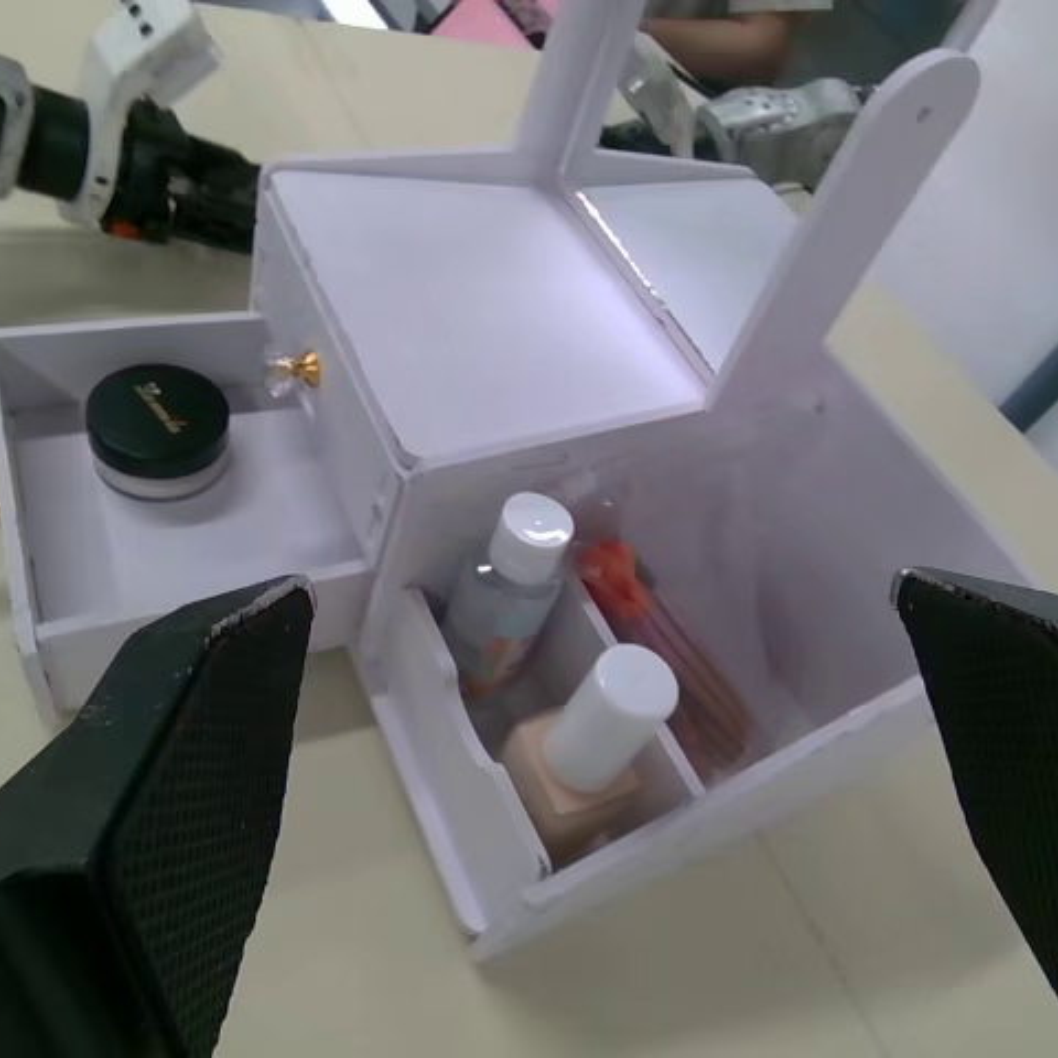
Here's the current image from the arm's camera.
Prompt: In an unaltered print of this photo, which half, right or left, should you tell a friend to check for the black compact?
Response: left

Prompt: If a crop mistakenly cut the black compact out of the photo, which half was removed, left or right?
Response: left

Prompt: If you moved straight from the lens to each object at the same pace, which trip, to the white cap seen at (613, 715) or the black compact, would be quicker?
Response: the white cap

Prompt: With a depth crop keeping only points closer than some threshold, which of the white cap seen at (613, 715) or the black compact could be kept while the other is removed?
Response: the white cap

Prompt: If the photo is trimmed a little at a time from the top, which of the white cap seen at (613, 715) or the black compact gets cut off first?
Response: the black compact

Prompt: If every pixel's x were replaced by width minus x, which side would the drawer seen at (100, 563) land on, right or left?
Response: right

